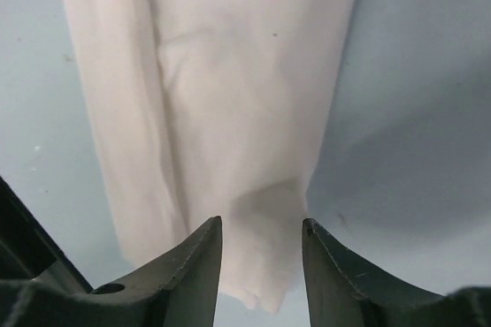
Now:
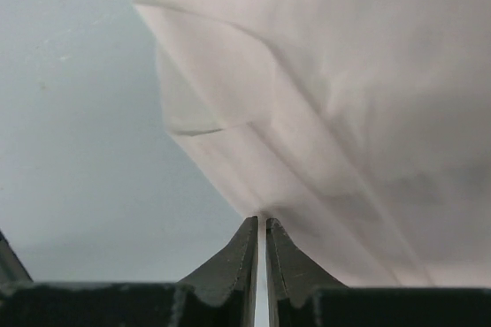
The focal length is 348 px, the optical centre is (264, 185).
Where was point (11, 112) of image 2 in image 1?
[41, 100]
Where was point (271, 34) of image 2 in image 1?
out of view
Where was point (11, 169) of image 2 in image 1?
[51, 166]
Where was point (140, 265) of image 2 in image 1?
hidden
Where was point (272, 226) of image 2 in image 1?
on the gripper
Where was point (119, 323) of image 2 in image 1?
on the gripper
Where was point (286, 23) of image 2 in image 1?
out of view
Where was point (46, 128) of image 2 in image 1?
[77, 106]
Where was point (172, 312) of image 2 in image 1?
on the gripper
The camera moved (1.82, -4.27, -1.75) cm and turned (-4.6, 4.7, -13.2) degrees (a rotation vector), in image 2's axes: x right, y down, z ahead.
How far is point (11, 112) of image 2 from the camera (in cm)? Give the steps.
Match in image 1: (41, 100)
Lens distortion: small
With the camera's turn undone = (41, 100) rotated by (4.6, -4.7, 13.2) degrees = (23, 7)
Parallax in y = 7 - 112 = -105 px
Pixels from centre = 7 - 185 = -178 px
Depth = (focal length * move down - pixels from centre * move ahead) / parallax = (348 * (-4.27) - (-178) * (-1.75)) / (-105) = (-1485.96 - 311.5) / (-105) = -1797.46 / (-105) = 17.1 cm
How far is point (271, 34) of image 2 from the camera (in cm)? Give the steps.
Match in image 1: out of view, so can't triangulate
Depth ≈ 12.2 cm
